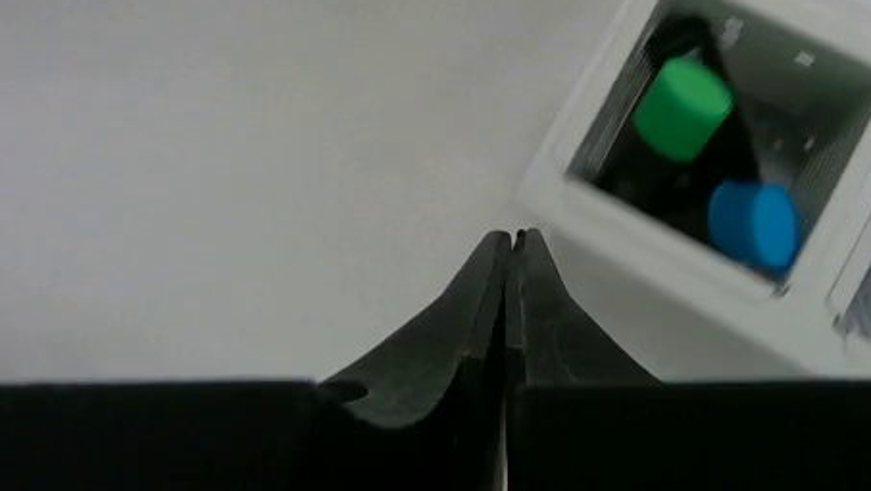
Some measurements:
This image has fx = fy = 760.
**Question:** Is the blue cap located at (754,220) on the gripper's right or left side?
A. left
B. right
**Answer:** B. right

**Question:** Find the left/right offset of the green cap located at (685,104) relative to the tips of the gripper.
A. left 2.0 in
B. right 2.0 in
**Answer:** B. right 2.0 in

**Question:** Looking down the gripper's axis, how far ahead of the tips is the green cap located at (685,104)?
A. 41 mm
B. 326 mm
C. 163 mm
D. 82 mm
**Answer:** D. 82 mm

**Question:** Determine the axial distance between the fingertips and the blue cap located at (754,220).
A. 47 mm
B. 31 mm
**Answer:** A. 47 mm

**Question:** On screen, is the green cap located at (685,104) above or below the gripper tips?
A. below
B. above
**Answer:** B. above

